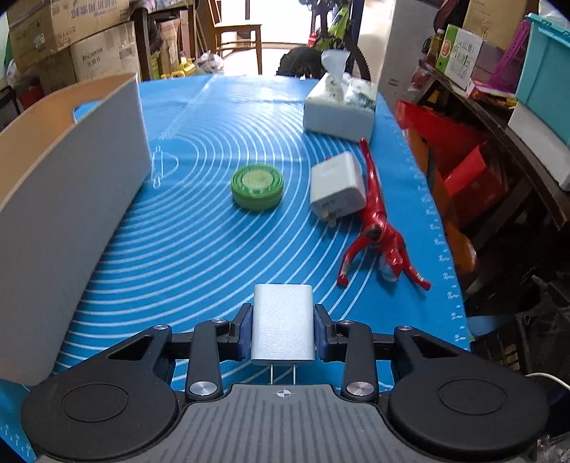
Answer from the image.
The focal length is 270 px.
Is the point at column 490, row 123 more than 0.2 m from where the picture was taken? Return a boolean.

True

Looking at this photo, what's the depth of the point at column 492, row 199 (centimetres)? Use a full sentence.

Along the camera's viewing axis, the point at column 492, row 199 is 56.5 cm out.

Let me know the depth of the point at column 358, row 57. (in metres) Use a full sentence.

The point at column 358, row 57 sits 1.004 m from the camera.

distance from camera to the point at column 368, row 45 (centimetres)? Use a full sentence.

Looking through the camera, the point at column 368, row 45 is about 118.3 cm away.

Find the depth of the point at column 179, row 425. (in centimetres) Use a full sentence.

From the lens, the point at column 179, row 425 is about 4.4 cm away.

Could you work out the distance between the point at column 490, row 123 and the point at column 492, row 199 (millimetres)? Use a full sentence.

The distance separating the point at column 490, row 123 and the point at column 492, row 199 is roughly 214 mm.

